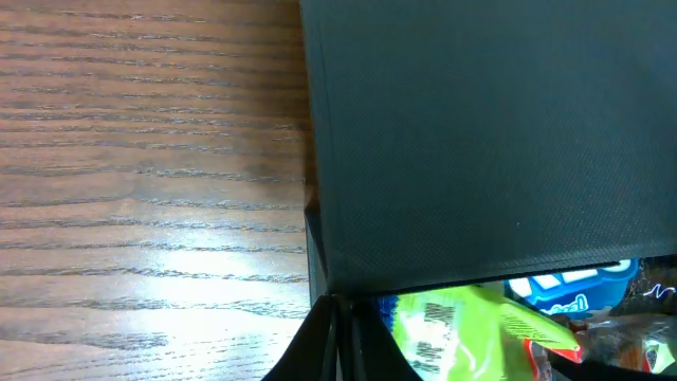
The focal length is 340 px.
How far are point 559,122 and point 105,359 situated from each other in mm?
200

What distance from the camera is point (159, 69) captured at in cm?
13.4

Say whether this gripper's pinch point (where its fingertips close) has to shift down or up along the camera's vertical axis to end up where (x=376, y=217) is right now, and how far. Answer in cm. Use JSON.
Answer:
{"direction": "up", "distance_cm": 2.8}

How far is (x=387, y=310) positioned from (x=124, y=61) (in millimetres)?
137

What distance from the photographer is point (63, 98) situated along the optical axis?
0.130 meters

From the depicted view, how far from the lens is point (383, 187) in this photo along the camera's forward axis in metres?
0.083

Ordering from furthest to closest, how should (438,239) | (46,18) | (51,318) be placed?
1. (51,318)
2. (46,18)
3. (438,239)

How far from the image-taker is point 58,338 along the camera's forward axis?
147 mm

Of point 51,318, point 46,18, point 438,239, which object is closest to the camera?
point 438,239

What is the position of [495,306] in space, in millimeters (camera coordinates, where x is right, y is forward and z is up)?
(57, 127, -43)

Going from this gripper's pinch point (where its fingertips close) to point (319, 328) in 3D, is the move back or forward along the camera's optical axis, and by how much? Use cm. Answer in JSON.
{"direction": "back", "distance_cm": 2.3}

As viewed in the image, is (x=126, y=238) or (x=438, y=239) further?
(x=126, y=238)

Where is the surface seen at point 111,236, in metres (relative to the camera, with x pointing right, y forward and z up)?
(-0.097, 0.143, -0.019)

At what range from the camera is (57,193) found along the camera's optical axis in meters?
0.136

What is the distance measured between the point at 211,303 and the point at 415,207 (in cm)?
11.7

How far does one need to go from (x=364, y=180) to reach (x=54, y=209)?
0.438 ft

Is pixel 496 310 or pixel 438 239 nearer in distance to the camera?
pixel 438 239

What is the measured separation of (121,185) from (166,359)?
0.083 metres

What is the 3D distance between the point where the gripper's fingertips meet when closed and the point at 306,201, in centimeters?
6.9

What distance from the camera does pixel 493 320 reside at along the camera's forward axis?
126 mm

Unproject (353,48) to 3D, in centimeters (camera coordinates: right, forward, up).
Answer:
(0.3, 9.3, 3.9)

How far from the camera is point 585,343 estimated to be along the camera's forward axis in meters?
0.138

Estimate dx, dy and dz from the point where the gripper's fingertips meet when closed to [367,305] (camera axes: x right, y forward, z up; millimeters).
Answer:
(7, -12, 6)

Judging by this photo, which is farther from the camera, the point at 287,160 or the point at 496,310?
the point at 287,160

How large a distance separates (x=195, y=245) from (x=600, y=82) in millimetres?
159

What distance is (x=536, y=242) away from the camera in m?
0.082

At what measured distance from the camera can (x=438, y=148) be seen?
0.285ft
